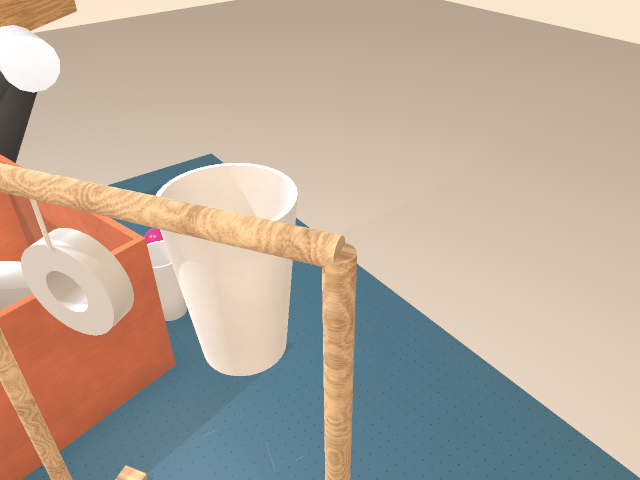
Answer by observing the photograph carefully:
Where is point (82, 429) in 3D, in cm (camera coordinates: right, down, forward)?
(-29.8, 23.8, 69.2)

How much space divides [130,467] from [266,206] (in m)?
0.459

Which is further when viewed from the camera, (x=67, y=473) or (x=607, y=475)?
(x=607, y=475)

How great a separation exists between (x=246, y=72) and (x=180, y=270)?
369.2cm

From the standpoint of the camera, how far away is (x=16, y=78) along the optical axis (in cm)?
88.3

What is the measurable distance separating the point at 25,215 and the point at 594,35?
15.382 feet

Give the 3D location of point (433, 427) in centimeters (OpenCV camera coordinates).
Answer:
(14.3, 23.6, 69.5)

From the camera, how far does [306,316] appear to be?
0.865 m

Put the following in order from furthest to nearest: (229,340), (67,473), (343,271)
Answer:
1. (67,473)
2. (229,340)
3. (343,271)

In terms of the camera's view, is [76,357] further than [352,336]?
Yes

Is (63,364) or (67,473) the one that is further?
(63,364)

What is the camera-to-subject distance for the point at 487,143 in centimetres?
280.7

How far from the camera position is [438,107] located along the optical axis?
321.1cm

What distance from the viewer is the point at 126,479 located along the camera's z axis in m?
0.630

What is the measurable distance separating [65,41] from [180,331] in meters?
4.439

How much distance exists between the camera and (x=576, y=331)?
67.14 inches

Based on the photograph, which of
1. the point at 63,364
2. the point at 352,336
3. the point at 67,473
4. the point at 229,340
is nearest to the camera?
the point at 352,336

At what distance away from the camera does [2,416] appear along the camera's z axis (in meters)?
0.594

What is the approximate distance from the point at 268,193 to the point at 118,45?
4.575 meters

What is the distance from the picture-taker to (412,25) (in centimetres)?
473.2

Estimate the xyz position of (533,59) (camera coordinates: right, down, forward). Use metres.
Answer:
(1.517, -1.283, 3.919)

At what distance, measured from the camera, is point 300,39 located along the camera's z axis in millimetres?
4425

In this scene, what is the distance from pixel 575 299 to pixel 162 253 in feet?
4.830
